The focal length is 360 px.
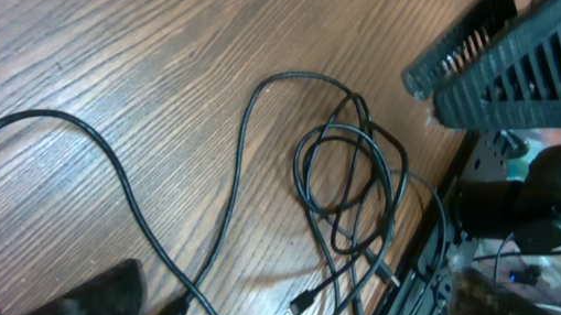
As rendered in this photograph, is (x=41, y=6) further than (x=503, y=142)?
No

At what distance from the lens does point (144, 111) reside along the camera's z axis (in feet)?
0.94

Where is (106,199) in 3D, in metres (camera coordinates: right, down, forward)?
(-0.125, 0.031, 0.267)

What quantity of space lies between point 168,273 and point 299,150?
6.01 inches

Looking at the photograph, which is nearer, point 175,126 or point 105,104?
point 105,104

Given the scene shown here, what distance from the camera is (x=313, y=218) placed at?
1.100 feet

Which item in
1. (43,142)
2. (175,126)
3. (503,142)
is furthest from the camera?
(503,142)

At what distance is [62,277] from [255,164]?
161 mm

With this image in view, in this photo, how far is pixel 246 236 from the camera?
12.18 inches

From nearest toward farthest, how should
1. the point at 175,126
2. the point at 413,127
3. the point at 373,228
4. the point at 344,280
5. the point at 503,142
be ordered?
the point at 175,126 < the point at 344,280 < the point at 373,228 < the point at 413,127 < the point at 503,142

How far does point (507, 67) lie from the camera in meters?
0.12

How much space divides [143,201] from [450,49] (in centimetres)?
23.6

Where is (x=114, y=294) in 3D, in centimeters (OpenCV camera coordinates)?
(-3.7, 3.1, 8.3)

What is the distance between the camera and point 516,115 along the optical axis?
0.12 metres

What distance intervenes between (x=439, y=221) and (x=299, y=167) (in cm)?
17.1

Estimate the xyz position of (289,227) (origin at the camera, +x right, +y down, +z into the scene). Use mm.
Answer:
(9, 64, 328)

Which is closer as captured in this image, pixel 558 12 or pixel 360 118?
pixel 558 12

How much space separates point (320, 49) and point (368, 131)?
0.325 feet

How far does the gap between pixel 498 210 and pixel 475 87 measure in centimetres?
26.1

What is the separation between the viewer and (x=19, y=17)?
0.26m

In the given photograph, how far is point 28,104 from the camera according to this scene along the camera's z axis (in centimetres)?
25.4

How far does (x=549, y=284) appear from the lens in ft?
4.26

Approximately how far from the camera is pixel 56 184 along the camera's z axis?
256 mm
